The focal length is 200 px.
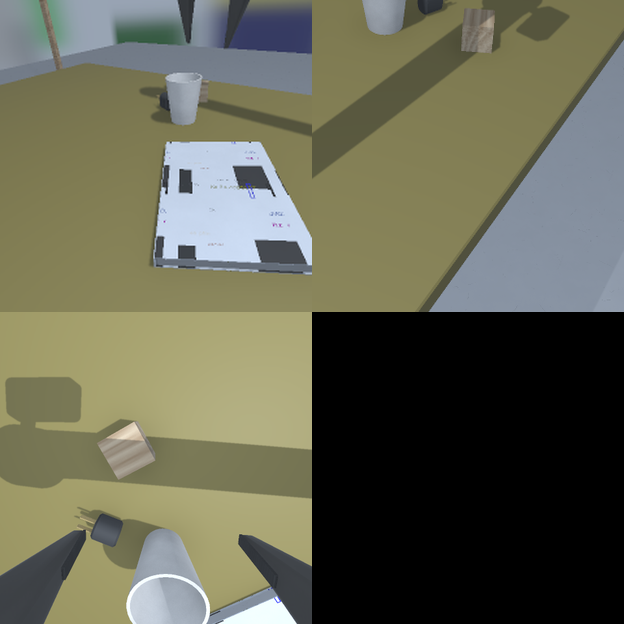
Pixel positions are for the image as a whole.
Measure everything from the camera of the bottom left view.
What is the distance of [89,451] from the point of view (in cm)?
23.1

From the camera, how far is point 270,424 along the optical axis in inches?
8.91

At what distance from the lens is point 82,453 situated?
232mm

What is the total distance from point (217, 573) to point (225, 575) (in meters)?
0.011

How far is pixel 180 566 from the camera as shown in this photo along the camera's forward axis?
0.181 m

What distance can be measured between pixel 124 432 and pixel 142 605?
16.6 centimetres

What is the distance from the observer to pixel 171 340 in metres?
0.206

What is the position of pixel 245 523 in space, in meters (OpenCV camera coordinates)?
(0.104, 0.065, 0.253)

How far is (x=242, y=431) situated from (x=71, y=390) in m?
0.191

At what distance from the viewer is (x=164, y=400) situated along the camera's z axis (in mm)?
219

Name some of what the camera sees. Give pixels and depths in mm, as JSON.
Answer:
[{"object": "block", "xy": [127, 450], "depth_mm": 190}, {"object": "plug", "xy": [103, 529], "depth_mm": 218}, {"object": "cup", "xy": [166, 591], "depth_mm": 224}]

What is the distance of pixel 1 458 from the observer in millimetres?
232

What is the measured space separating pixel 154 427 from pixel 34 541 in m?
0.216

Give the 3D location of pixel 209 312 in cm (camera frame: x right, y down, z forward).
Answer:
(5.0, -14.9, 20.1)

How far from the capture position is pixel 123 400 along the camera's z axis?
0.718 feet
